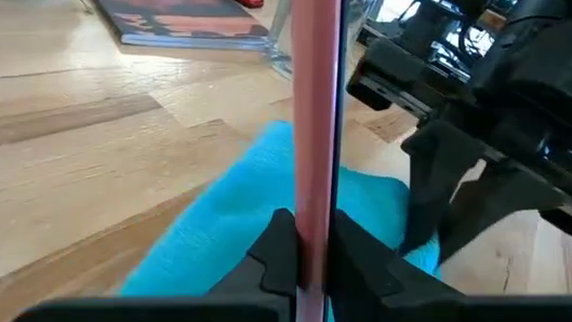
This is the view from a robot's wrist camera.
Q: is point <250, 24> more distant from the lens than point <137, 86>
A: yes
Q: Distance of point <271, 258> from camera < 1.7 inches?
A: no
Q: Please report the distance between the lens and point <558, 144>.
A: The camera is 6.6 inches from point <558, 144>.
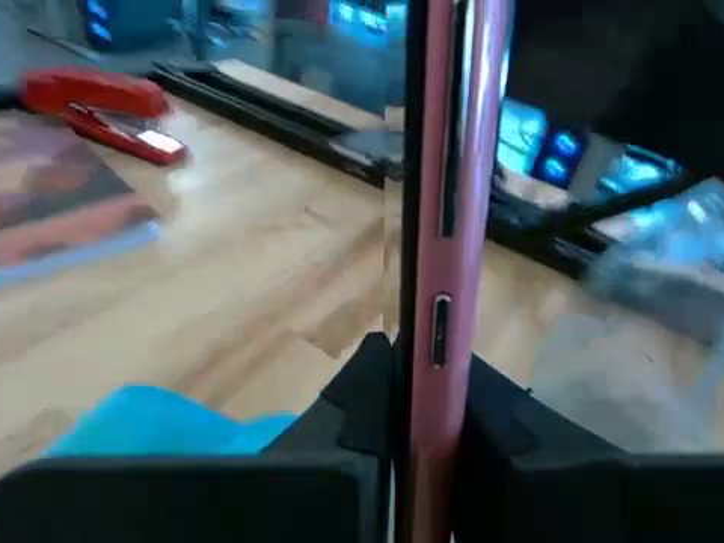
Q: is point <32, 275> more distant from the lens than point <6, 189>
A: no
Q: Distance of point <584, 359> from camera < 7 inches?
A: no
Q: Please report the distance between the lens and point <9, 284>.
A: The camera is 12.0 inches from point <9, 284>.
